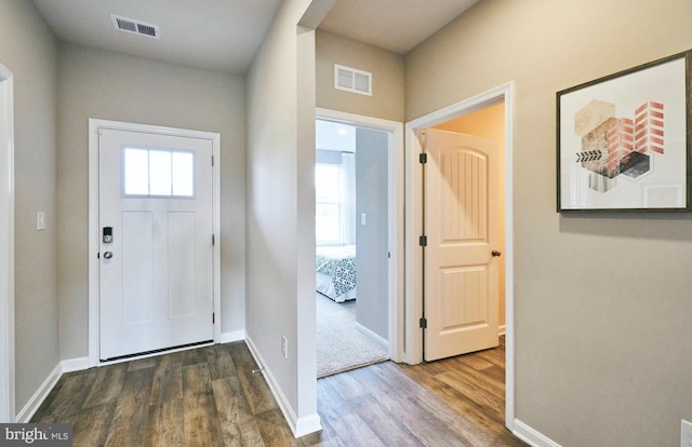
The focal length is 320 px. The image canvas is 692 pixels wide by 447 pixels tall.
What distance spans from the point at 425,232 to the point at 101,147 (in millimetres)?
2773

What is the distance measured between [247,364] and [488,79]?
9.10ft

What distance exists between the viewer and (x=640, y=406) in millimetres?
1331

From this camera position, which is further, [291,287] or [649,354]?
[291,287]

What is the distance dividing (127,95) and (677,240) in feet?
12.0

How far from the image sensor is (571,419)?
1.56 metres

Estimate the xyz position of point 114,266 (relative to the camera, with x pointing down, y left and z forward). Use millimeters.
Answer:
(360, 1956, 2686)

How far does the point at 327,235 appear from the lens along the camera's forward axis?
6945 mm

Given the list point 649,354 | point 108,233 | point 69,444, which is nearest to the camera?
point 649,354

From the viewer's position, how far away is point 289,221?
1925 mm

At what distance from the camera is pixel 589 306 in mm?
1499

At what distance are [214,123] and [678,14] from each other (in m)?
3.14

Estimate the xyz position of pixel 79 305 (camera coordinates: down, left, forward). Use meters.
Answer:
(0.66, 2.15, 2.57)

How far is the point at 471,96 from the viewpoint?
2092mm

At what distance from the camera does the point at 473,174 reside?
2812mm

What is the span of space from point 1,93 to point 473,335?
361 centimetres

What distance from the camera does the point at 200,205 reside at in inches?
118

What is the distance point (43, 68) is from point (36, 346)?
1.88 metres

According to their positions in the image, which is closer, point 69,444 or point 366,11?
point 69,444

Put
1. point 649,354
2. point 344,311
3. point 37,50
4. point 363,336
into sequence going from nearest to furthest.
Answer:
point 649,354, point 37,50, point 363,336, point 344,311

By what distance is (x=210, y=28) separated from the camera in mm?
2363

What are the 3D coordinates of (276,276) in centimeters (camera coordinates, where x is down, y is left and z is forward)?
(37, 48, 219)

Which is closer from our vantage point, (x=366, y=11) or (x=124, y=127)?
(x=366, y=11)
